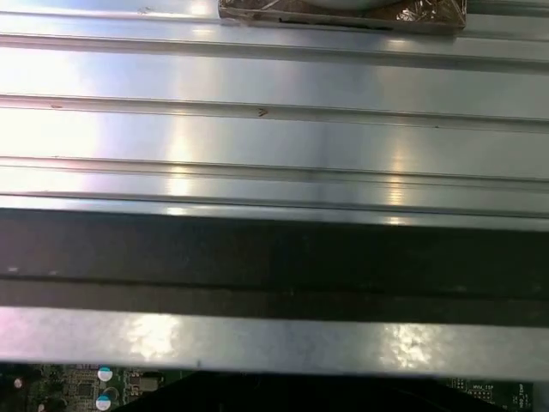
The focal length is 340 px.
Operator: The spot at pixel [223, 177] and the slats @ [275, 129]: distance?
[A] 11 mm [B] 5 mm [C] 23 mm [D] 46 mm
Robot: [D]
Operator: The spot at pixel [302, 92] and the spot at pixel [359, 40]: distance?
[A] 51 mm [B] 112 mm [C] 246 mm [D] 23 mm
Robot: [A]
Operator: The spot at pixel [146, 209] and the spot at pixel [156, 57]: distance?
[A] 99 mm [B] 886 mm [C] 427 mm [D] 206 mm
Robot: [A]
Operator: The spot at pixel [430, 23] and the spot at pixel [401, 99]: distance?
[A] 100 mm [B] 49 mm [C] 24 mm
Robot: [B]
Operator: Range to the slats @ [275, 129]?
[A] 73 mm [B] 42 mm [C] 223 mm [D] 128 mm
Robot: [C]
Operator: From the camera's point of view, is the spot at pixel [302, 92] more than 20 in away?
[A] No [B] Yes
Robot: [A]
